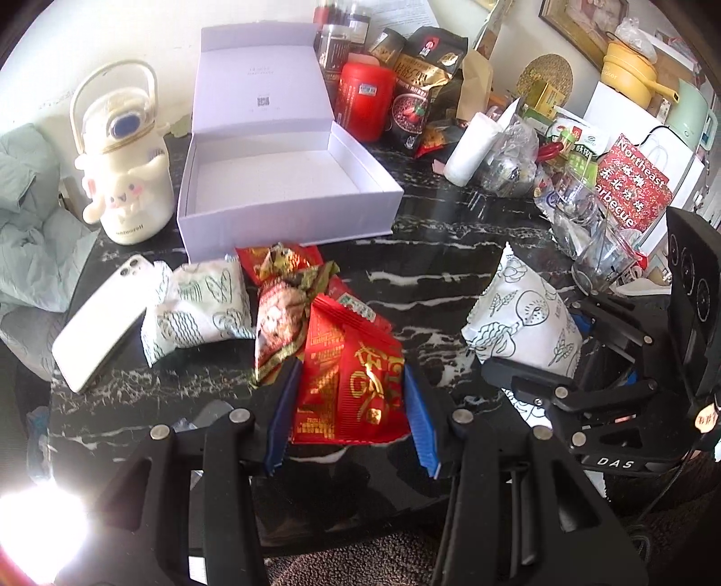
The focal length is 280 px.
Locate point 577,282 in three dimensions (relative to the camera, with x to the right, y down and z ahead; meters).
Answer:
(0.368, -0.010, 0.342)

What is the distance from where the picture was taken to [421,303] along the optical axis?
261 mm

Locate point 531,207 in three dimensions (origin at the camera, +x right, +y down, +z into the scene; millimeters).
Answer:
(376, -172, 475)

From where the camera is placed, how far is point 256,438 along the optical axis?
2.69 inches

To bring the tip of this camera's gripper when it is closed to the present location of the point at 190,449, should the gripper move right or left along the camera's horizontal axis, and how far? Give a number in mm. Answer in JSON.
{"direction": "left", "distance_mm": 48}

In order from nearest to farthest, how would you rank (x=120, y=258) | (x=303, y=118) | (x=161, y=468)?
(x=161, y=468) < (x=120, y=258) < (x=303, y=118)

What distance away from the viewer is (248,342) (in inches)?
8.05

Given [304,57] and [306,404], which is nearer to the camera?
[306,404]

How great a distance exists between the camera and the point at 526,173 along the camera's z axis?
0.402 metres

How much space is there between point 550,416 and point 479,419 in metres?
0.062

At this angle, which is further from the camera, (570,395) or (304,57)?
(304,57)

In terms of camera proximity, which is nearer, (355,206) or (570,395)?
(570,395)

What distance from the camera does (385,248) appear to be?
11.84 inches

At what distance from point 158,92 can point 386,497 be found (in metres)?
0.841

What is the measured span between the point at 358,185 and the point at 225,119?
0.740 ft

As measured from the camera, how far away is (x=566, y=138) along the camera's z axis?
0.417m

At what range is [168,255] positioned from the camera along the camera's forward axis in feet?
0.787

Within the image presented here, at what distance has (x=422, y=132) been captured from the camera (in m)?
0.449

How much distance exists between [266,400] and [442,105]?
642 millimetres

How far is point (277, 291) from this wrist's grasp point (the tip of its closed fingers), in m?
0.071

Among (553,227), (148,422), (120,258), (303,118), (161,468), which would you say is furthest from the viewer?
(553,227)

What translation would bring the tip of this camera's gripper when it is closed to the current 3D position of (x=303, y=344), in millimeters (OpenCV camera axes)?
(-31, 1, 42)

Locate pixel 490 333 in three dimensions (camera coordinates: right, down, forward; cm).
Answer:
(6.8, 2.2, 12.3)

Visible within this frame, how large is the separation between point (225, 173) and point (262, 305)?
10.65 inches

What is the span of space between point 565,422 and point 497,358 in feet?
0.170

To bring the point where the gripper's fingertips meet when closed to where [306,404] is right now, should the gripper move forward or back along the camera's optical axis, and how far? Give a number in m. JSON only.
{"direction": "back", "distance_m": 0.031}

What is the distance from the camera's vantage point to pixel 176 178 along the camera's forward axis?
327 mm
